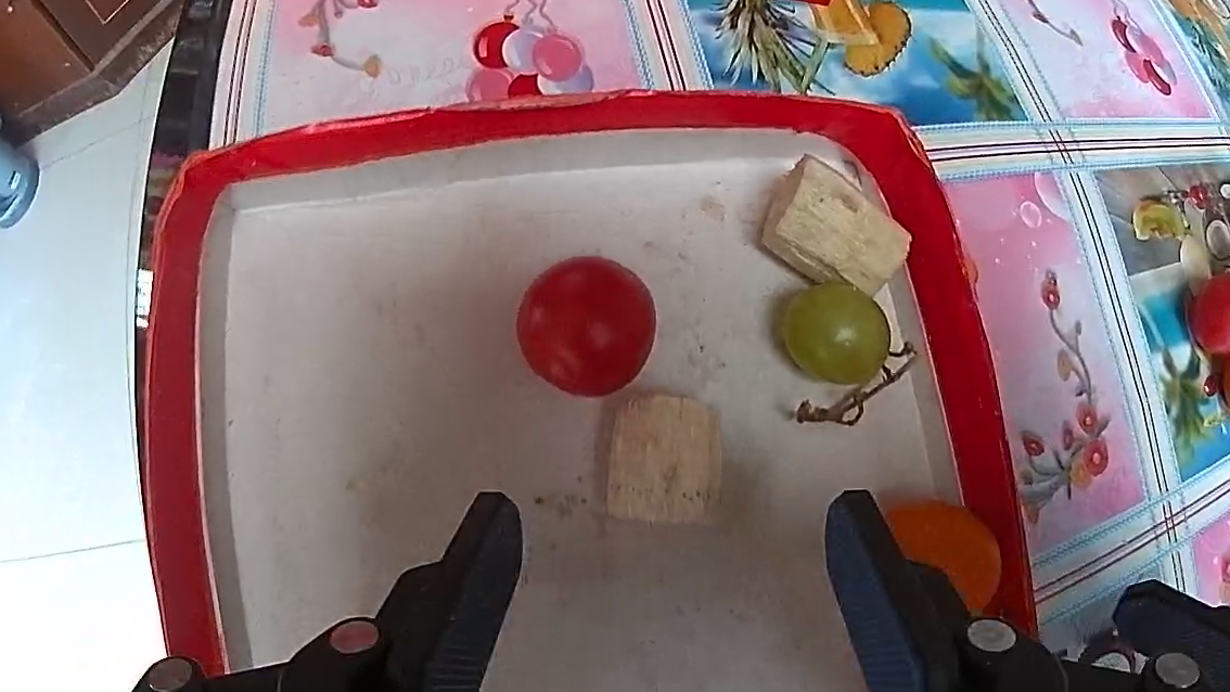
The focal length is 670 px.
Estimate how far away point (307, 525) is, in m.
0.145
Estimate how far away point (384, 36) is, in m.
0.193
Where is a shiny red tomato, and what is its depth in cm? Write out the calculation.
Position in the image: (587, 318)
Endpoints: (555, 386), (617, 262)
Size in the image = sqrt((617 - 555)^2 + (386 - 262)^2) = 139 px
Physical size ≈ 3.1 cm
Depth = focal length * physical size / size in the image = 670 * 3.1 / 139 = 14.9 cm
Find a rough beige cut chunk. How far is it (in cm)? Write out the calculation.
Position in the image: (665, 450)
Endpoints: (661, 523), (669, 395)
Size in the image = sqrt((669 - 661)^2 + (523 - 395)^2) = 128 px
Physical size ≈ 3.0 cm
Depth = focal length * physical size / size in the image = 670 * 3.0 / 128 = 15.7 cm
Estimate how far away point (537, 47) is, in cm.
20.3
